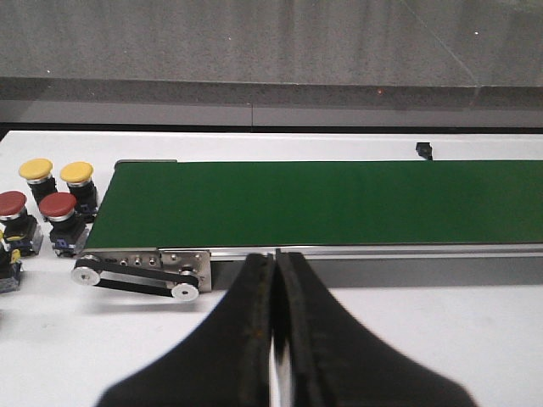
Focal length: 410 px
In camera coordinates, point 44,385 has a depth of 39 cm.
From where the picture was taken, point 428,100 is about 70 cm away.
The estimated depth of point 203,264 from the camera is 44 cm.
By my estimate, point 19,343 is 42 cm from the camera.
Going straight from point 258,123 to point 19,343 covers 47 cm.
In camera coordinates, point 258,123 has a depth of 73 cm.
Going straight from point 428,100 to point 393,294 covers 36 cm.
From the lens, point 393,294 is about 48 cm away.
